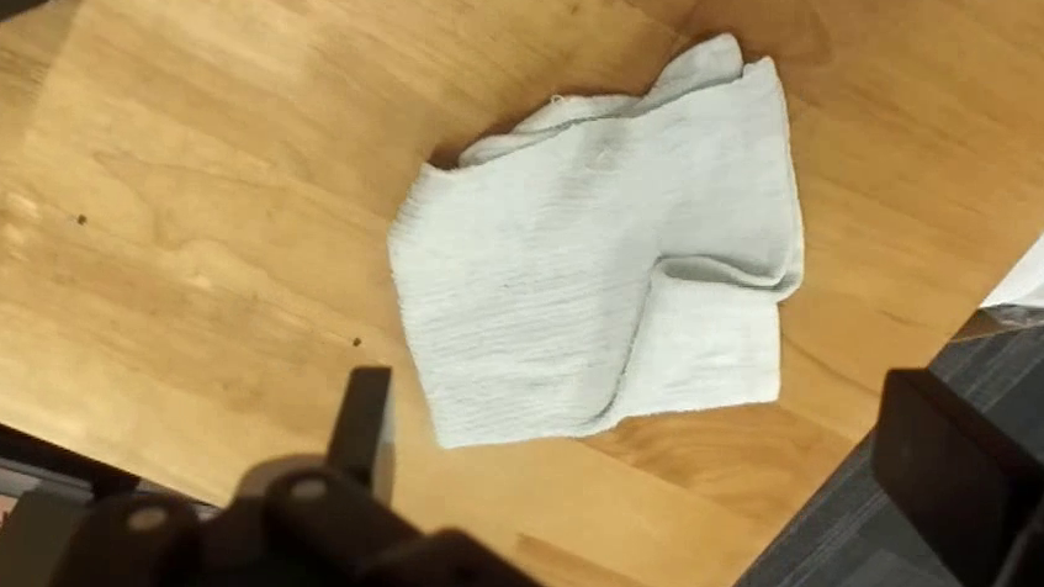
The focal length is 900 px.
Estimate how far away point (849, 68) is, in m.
0.440
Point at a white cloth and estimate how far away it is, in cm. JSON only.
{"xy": [598, 252], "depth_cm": 46.8}
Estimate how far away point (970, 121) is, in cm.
45.2
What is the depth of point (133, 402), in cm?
52.9
